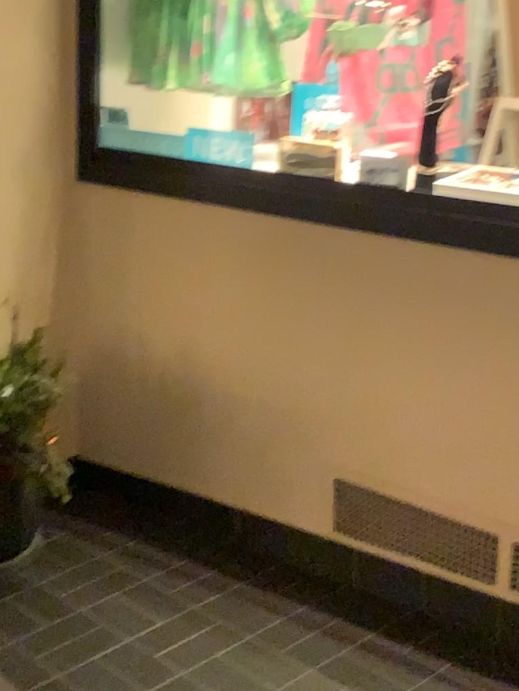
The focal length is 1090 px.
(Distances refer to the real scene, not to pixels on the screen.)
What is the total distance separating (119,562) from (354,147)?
4.35 feet

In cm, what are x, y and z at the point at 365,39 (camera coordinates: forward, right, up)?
(305, 30, 86)

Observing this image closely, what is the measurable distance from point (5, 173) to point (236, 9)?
815 millimetres

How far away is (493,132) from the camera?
12.6ft

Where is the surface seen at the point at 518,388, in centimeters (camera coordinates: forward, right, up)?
(237, 55, -9)

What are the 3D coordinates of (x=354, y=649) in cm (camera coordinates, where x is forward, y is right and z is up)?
(253, 22, -69)

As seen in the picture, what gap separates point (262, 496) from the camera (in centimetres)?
295

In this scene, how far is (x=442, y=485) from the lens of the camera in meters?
2.54

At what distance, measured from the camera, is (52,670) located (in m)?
2.50

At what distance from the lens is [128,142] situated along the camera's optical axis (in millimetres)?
3225

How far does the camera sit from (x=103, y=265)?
3.15m

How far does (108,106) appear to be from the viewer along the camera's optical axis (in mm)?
3262

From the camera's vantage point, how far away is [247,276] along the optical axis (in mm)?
2807

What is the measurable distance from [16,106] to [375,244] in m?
1.22

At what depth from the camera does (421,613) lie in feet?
8.54
